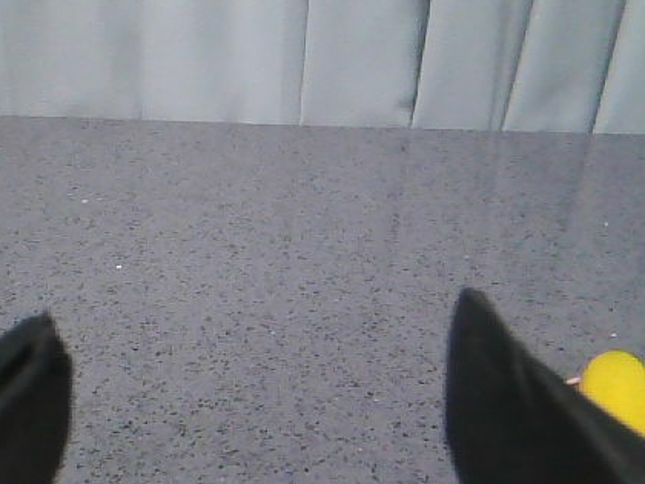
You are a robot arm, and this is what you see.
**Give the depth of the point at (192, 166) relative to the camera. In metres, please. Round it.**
0.66 m

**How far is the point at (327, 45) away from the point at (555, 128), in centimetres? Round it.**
26 cm

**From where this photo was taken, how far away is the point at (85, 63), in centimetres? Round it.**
72 cm

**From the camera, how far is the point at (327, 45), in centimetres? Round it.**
73 cm

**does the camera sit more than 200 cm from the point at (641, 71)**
Nope

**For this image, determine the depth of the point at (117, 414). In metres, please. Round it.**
0.39 m

